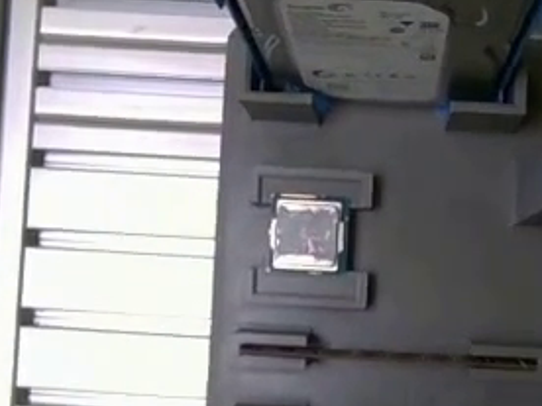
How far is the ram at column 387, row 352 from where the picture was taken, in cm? ~36.0 centimeters
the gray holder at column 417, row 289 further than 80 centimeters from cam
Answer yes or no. No
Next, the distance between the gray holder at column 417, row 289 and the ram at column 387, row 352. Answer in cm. ~3.3 centimeters
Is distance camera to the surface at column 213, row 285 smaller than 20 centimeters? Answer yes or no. No
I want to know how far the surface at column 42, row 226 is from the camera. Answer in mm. ~401 millimeters
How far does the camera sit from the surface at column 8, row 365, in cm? ~39.4 centimeters
